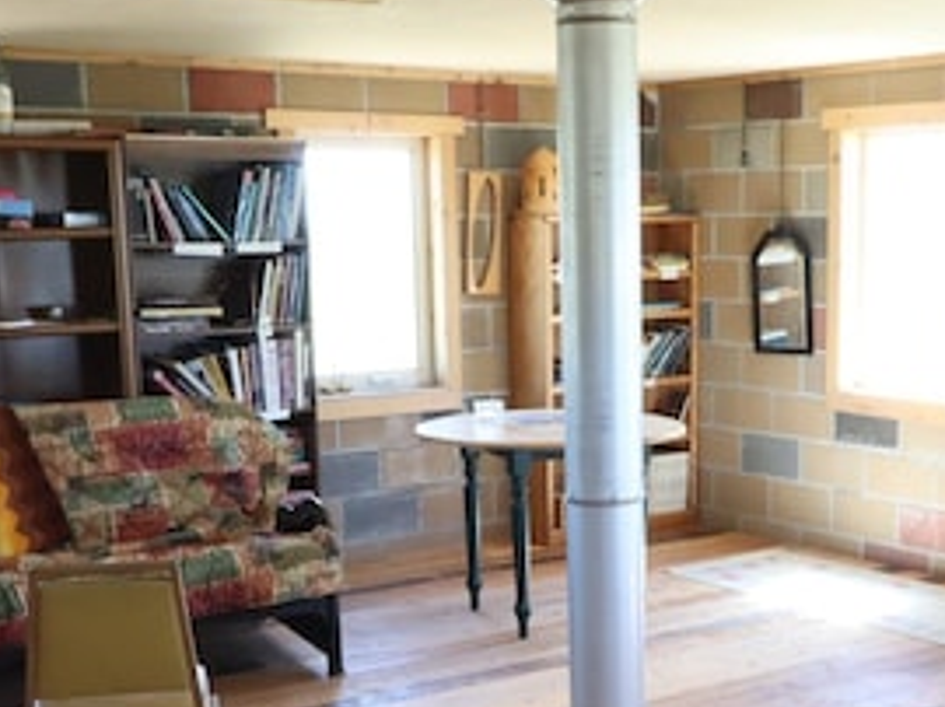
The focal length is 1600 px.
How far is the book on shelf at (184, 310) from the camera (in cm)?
594.5
